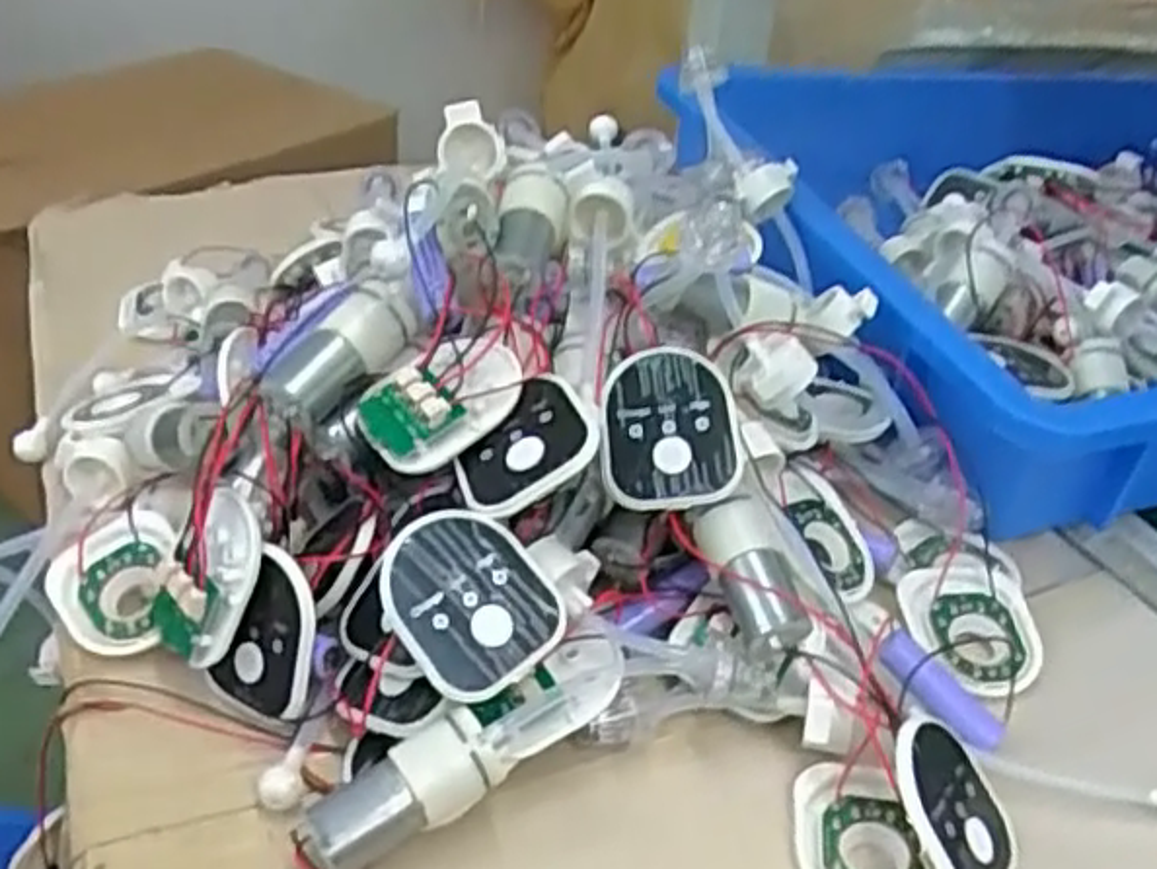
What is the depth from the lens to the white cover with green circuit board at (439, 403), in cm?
41.0
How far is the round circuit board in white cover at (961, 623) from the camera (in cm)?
44.6
